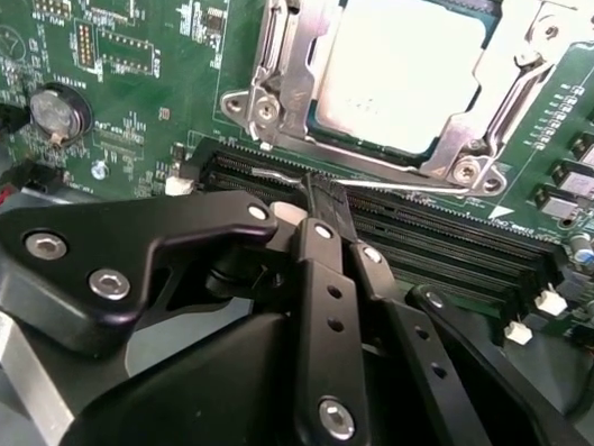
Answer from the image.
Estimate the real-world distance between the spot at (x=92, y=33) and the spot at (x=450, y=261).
~15.7cm
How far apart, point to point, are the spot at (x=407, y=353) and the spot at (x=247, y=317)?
~3.3cm
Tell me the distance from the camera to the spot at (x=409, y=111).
~13.8cm
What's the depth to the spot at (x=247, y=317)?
~8.9cm
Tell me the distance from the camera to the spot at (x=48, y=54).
~15.6cm
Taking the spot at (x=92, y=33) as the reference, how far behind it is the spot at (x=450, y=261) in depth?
~3.2cm
